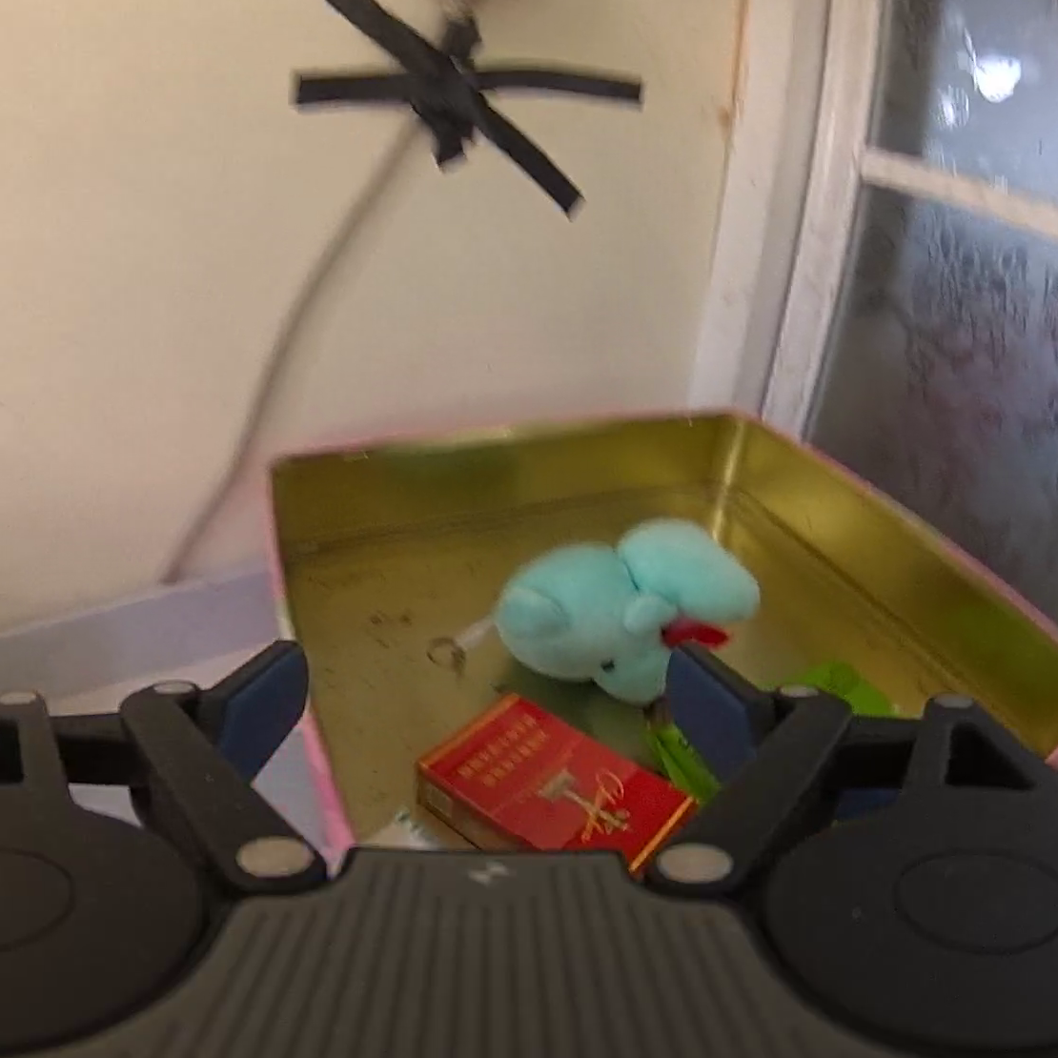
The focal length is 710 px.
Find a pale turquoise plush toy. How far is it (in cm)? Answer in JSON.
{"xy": [594, 612], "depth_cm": 27.2}
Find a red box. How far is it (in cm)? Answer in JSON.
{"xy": [519, 780], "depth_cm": 22.7}
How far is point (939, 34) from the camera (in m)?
0.335
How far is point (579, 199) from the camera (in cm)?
40.9
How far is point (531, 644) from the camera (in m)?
0.275
